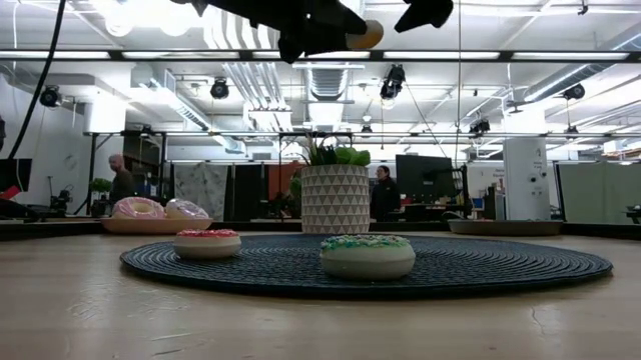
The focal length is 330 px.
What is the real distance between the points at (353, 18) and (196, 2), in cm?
18.9
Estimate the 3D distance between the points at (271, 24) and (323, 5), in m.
0.07
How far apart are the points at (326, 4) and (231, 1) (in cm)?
11.5
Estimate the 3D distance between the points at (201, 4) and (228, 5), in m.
0.03
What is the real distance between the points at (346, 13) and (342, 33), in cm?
5.1
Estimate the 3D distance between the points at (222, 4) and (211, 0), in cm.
1.4
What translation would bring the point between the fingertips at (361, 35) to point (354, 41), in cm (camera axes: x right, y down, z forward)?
-0.7, 0.0, 1.7
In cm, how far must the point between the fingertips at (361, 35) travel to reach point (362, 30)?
2.4
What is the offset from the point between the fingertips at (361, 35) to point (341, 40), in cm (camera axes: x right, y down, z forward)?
-2.5, -0.1, 1.7
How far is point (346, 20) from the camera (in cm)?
39.7
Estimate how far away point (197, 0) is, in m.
0.39
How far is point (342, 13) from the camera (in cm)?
39.5
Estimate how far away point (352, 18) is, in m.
0.40
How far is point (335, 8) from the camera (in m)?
0.39
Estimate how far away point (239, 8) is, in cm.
40.8
